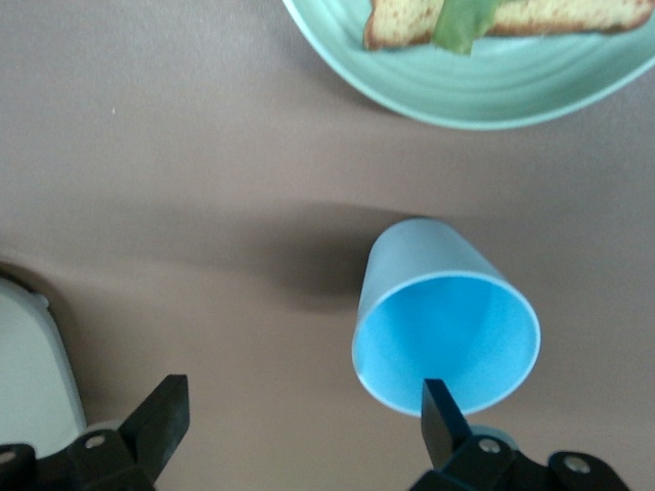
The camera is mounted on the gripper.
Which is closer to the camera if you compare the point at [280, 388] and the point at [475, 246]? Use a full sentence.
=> Checking the point at [280, 388] against the point at [475, 246], the one with less depth is the point at [475, 246].
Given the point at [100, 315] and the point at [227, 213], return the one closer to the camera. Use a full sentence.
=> In this photo, of the point at [100, 315] and the point at [227, 213], the one closer to the camera is the point at [227, 213].
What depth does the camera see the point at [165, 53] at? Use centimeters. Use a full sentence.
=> The picture puts the point at [165, 53] at a depth of 19.5 cm.
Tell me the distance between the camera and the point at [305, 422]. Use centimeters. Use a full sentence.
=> The range from the camera to the point at [305, 422] is 30.5 cm.
